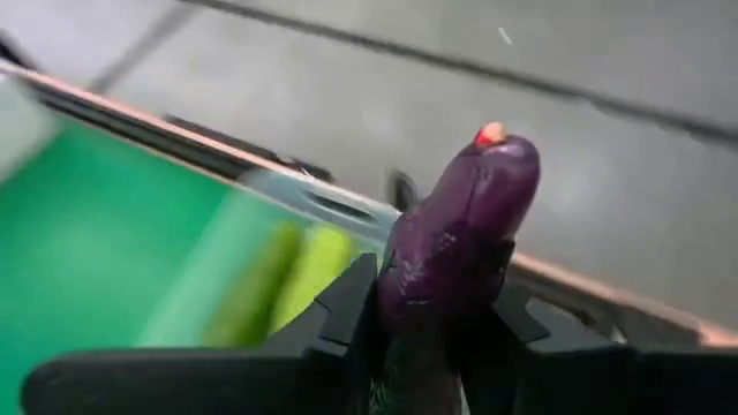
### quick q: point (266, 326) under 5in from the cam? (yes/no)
No.

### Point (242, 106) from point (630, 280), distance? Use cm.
151.3

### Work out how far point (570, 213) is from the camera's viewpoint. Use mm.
1233

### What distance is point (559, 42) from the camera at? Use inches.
66.2

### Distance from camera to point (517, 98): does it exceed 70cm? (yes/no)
Yes.

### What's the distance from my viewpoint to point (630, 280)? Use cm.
111.0

